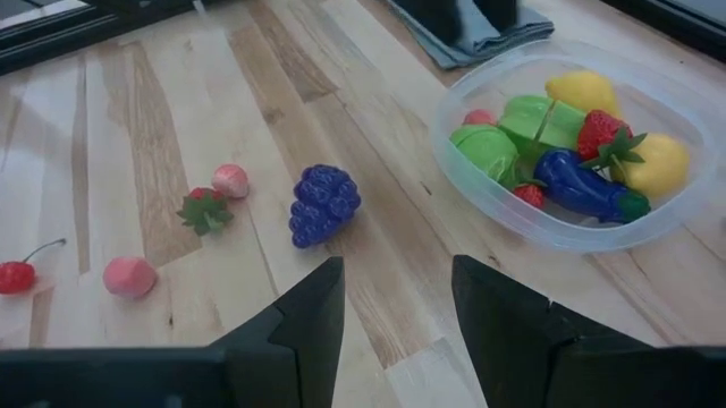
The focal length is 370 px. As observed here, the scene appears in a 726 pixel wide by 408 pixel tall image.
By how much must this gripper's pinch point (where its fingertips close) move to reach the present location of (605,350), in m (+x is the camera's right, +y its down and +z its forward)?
(0.025, 0.003, -0.055)

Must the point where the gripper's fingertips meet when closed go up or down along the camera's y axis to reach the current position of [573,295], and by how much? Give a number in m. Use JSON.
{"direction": "down", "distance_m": 0.040}

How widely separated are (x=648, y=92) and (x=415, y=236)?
0.208m

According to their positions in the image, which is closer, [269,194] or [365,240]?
[365,240]

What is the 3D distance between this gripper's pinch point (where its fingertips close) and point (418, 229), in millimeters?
174

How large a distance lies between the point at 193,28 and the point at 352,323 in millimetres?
463

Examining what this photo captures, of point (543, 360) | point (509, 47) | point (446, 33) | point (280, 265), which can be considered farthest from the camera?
point (509, 47)

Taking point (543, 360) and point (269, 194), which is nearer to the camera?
point (543, 360)

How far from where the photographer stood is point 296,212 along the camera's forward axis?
10.28 inches

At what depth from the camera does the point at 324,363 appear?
79 mm

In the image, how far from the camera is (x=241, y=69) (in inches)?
16.84

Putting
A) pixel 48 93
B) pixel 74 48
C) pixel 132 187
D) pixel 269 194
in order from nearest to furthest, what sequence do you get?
pixel 269 194 < pixel 132 187 < pixel 48 93 < pixel 74 48

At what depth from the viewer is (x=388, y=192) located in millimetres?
303

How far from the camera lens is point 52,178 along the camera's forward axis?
361 mm

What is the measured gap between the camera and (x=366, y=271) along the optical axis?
0.266 metres

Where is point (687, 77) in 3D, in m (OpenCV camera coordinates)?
(0.298, -0.118, 0.336)

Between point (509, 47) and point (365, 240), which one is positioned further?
point (509, 47)

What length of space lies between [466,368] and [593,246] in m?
0.103

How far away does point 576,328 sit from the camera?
62mm

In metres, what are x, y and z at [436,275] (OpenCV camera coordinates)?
(0.051, 0.049, 0.258)

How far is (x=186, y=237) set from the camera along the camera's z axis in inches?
11.89

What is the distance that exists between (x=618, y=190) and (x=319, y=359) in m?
0.244

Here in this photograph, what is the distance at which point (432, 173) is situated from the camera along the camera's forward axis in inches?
12.14

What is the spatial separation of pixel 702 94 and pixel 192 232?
1.501 ft

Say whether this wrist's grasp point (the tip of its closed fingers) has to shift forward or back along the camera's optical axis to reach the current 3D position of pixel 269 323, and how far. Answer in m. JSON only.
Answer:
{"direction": "back", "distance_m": 0.044}

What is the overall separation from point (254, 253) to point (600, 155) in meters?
0.252

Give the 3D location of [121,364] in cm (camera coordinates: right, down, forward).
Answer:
(-2.3, 1.5, 3.4)
